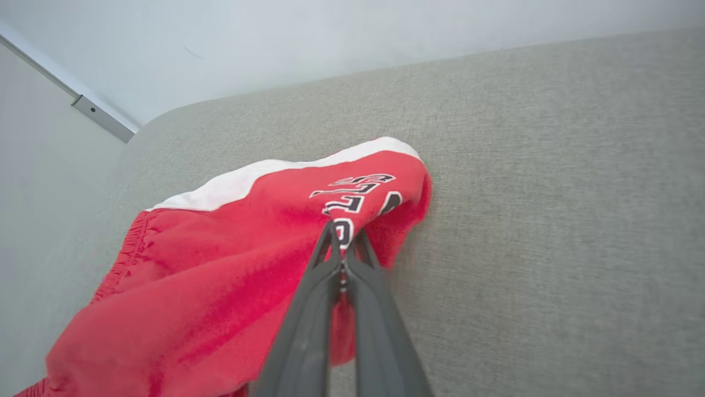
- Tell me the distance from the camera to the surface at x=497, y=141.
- The depth is 0.173 m.
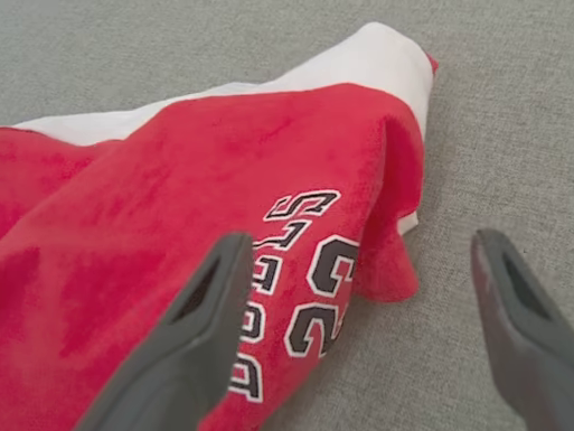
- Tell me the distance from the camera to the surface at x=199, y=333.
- The depth is 0.084 m.
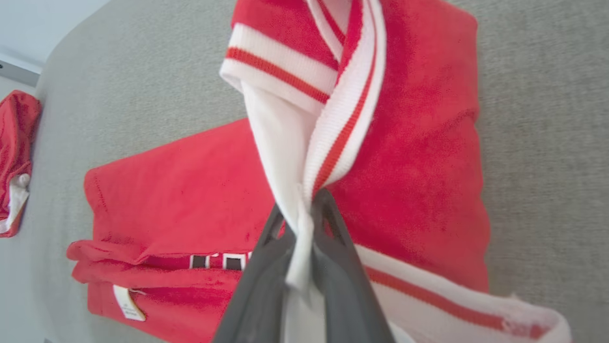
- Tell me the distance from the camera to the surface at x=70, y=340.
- The depth is 0.333 m.
